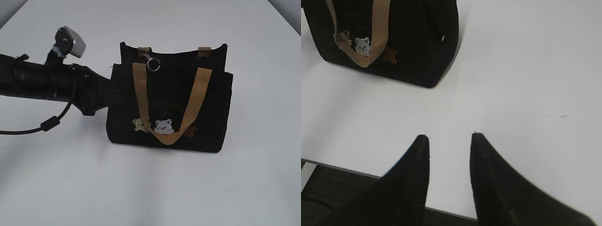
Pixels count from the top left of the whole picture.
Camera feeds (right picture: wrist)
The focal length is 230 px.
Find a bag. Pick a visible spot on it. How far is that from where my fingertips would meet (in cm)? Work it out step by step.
Where the fingertips would meet: at (450, 152), depth ≈ 12.1 cm
Bag: at (419, 42), depth ≈ 35.2 cm
Ahead = object depth − fingertip depth = 35.2 − 12.1 = 23.1 cm
Right of the fingertips ≈ -5.0 cm
Down from the fingertips ≈ -12.0 cm
Distance = √(ahead² + right² + down²) = √(23.1² + (-5.0)² + (-12.0)²) = 26.5 cm
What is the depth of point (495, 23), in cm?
51.8
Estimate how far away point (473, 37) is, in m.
0.497
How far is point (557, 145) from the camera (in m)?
0.345
